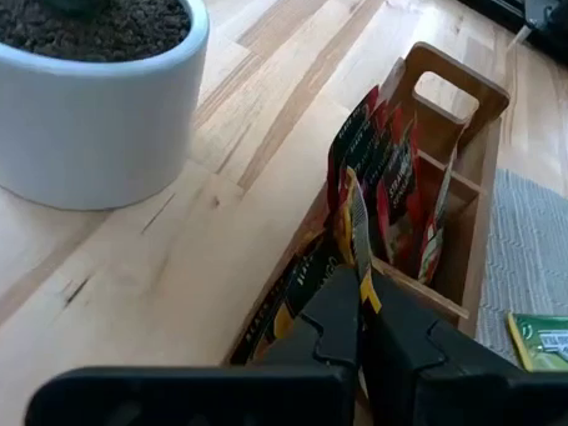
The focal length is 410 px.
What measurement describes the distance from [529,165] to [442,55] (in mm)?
147

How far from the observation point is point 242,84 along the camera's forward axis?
272mm

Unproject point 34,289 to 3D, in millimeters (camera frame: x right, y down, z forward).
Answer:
(-94, 29, 163)

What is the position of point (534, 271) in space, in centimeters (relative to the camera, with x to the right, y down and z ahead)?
(16.3, 3.8, 24.5)

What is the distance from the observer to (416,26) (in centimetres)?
40.8

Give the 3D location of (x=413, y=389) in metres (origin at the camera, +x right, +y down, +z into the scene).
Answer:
(0.020, 0.027, 0.059)

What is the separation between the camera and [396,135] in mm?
178

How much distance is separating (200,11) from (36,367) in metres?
0.149

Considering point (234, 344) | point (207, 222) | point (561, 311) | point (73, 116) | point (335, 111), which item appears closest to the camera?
point (73, 116)

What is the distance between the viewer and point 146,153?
174mm

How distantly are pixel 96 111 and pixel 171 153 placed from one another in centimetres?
4.9

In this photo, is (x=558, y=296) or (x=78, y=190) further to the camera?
(x=558, y=296)

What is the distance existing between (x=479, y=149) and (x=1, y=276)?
0.241m

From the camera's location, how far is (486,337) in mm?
205

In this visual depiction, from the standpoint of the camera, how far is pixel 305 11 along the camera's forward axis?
0.354m

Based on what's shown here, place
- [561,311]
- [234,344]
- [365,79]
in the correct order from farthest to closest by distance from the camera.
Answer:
1. [365,79]
2. [561,311]
3. [234,344]

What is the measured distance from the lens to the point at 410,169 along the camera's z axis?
17.5 centimetres

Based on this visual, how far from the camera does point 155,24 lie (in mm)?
167

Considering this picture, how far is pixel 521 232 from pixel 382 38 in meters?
0.219

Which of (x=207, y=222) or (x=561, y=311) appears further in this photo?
(x=561, y=311)

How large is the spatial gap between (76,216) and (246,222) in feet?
0.245

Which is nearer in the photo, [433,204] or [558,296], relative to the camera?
[433,204]

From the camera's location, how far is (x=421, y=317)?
0.236 feet
